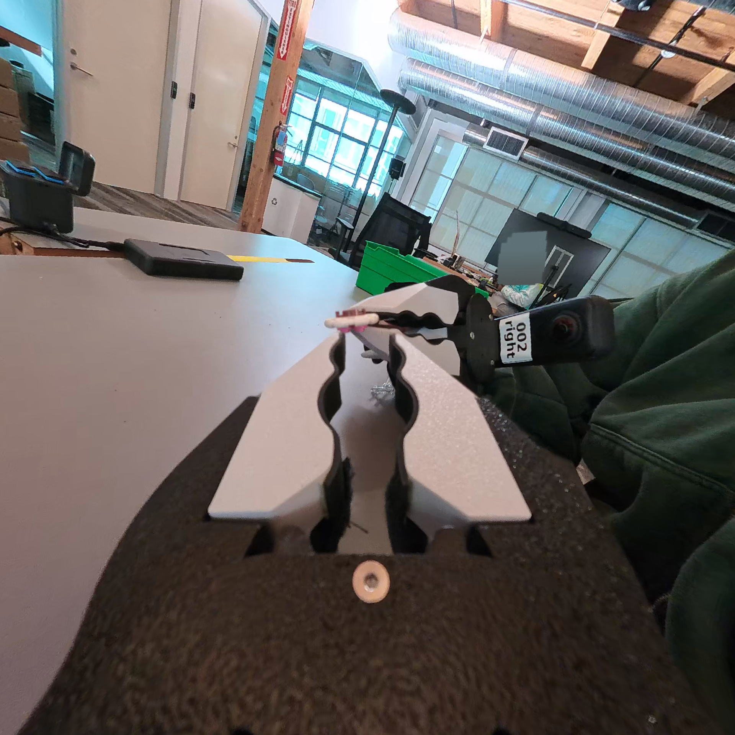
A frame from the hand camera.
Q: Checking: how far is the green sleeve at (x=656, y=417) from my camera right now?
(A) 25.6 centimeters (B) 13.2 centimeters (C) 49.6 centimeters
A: A
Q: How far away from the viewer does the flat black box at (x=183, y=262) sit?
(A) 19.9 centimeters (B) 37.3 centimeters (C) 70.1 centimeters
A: B
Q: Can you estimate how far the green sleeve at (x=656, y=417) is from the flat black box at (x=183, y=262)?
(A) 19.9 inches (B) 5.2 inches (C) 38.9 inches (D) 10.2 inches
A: A
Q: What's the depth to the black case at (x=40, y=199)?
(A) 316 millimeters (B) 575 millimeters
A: A
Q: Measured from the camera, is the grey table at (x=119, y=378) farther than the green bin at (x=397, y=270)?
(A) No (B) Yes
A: A
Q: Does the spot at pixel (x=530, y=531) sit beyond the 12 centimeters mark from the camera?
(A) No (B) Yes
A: A
